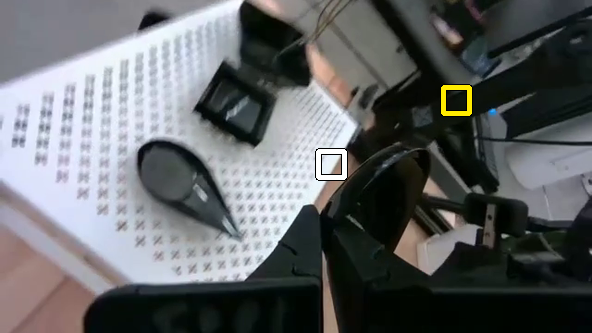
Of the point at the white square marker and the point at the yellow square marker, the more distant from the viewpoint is the point at the yellow square marker.
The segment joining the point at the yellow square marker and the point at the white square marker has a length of 292 millimeters.
